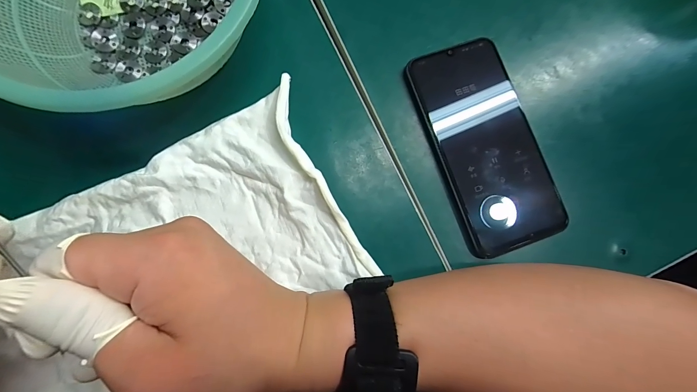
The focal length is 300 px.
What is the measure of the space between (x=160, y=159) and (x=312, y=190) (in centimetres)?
10.5

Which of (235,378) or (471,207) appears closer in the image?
(235,378)

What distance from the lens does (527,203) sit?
0.215 metres

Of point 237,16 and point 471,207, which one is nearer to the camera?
point 237,16

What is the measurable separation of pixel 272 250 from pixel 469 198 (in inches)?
5.59

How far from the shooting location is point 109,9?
0.222 m

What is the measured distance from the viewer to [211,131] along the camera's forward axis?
0.213 m

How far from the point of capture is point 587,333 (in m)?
0.140

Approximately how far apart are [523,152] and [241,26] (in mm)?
202

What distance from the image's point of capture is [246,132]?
0.709ft

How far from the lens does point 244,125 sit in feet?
0.710

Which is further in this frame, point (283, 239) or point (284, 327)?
point (283, 239)

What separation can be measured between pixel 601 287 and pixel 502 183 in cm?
8.3

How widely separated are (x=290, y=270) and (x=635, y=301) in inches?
7.49

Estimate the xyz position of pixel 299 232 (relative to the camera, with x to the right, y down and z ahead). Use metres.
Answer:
(-0.034, 0.025, 0.211)

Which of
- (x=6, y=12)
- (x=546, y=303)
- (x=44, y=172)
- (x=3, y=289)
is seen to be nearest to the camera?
(x=3, y=289)

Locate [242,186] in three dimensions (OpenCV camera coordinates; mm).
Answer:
(-75, -7, 215)

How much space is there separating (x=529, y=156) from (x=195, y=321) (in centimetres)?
22.8

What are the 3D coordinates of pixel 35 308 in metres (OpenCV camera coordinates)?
(-0.113, 0.041, 0.110)

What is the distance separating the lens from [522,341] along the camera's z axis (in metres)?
0.146

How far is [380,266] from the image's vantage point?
212mm

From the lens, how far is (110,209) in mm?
206

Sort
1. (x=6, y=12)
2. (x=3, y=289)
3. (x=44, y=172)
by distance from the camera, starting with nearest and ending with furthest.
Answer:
(x=3, y=289), (x=6, y=12), (x=44, y=172)
